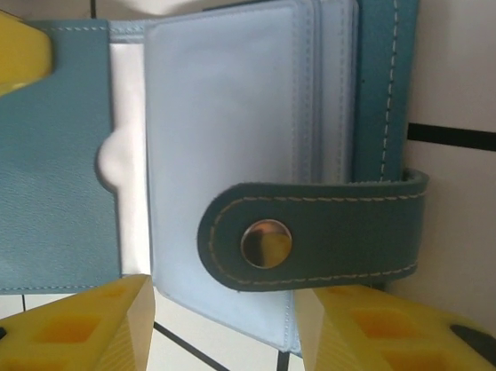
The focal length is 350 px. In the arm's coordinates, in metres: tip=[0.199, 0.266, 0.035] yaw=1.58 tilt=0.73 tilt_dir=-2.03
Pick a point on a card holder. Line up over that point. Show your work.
Card holder: pixel (226, 122)
Going straight down, the gripper lands at: (272, 258)
Gap right in the picture ~ -0.006 m
Gap up in the picture ~ 0.044 m
Picture right, in the arm's axes = (cos(yaw), sin(yaw)) = (cos(1.58), sin(1.58)) = (-0.009, 1.000)
Picture up, in the arm's axes = (-sin(yaw), cos(yaw)) = (-1.000, -0.009)
Move = gap right * picture right + gap up * picture up = -0.006 * (-0.009, 1.000) + 0.044 * (-1.000, -0.009) = (-0.044, -0.006) m
Goal = tip + move = (0.199, 0.266) + (-0.044, -0.006) = (0.155, 0.260) m
Length of the move = sqrt((-0.044)**2 + (-0.006)**2) = 0.044 m
Already lined up (within 0.02 m)? 0.044 >= 0.02, so no
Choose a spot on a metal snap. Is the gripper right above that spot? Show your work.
Metal snap: pixel (266, 243)
Going straight down, the gripper lands at: (272, 258)
Gap right in the picture ~ 0.019 m
Gap up in the picture ~ 0.022 m
Picture right, in the arm's axes = (cos(yaw), sin(yaw)) = (cos(1.58), sin(1.58)) = (-0.009, 1.000)
Picture up, in the arm's axes = (-sin(yaw), cos(yaw)) = (-1.000, -0.009)
Move = gap right * picture right + gap up * picture up = 0.019 * (-0.009, 1.000) + 0.022 * (-1.000, -0.009) = (-0.022, 0.019) m
Goal = tip + move = (0.199, 0.266) + (-0.022, 0.019) = (0.177, 0.285) m
Length of the move = sqrt((-0.022)**2 + 0.019**2) = 0.029 m
Lined up (within 0.02 m)? 0.029 >= 0.02, so no
